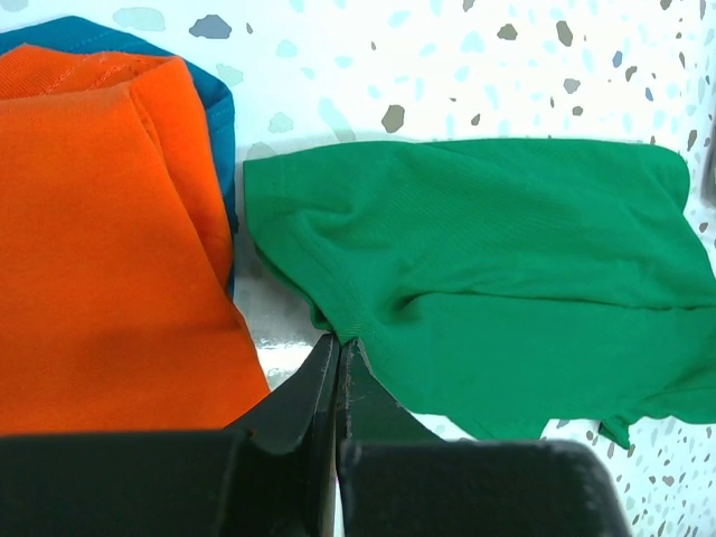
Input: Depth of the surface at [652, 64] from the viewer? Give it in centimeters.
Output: I'd say 39cm.
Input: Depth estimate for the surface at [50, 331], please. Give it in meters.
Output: Approximately 0.15m.
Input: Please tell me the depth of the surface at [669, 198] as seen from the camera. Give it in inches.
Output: I'd estimate 15in.
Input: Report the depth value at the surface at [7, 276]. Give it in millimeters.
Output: Around 145mm.
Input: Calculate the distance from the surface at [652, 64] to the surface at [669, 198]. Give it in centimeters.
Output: Roughly 12cm.
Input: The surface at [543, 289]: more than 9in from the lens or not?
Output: Yep
